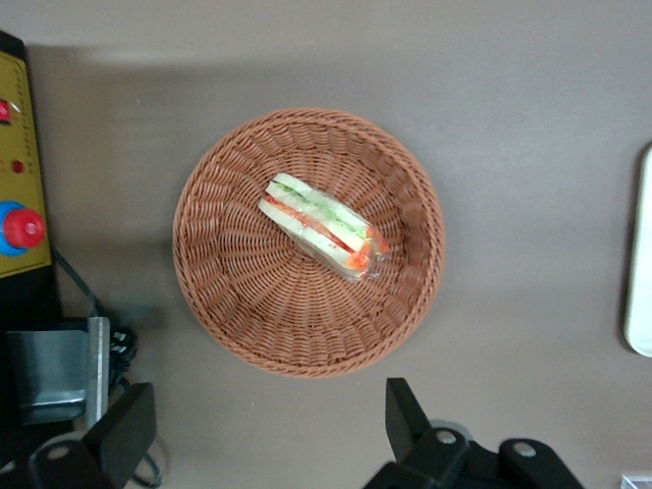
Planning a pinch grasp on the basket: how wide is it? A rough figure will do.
291 millimetres
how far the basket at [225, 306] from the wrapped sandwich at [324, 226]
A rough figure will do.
178 millimetres
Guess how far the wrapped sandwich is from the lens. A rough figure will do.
366 millimetres
